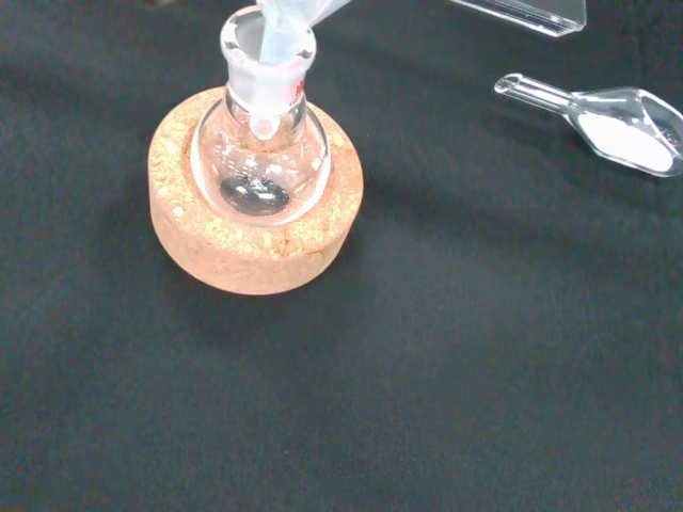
Q: Which is nearer to us in this shot, the surface at [158, 155] or the surface at [456, 292]? Reply in plain English.
A: Looks like the surface at [158, 155].
Q: Depth to the surface at [391, 34], please. (Unit: centimeters) Reply in plain English.
A: Depth: 33.6 cm.
Q: Not the pixel distance, the real one: how far is the surface at [456, 292] from the surface at [157, 18], in centimeters? Reply in plain English.
A: Close to 18.4 cm.
Q: quick q: the surface at [204, 205] under 54 cm from the cam?
A: yes
Q: Which one is closer up, the surface at [270, 362] or the surface at [157, 18]? Reply in plain English.
A: The surface at [270, 362] sits closer.
Q: What distance separates the surface at [38, 80] from the camera, in centimeters? Reply in plain English.
A: Its depth is about 26.8 cm.
Q: Roughly how far is the surface at [270, 362] from the surface at [38, 80] in the actual scene, in centimeters? Reply in plain English.
A: That's roughly 15.1 cm.
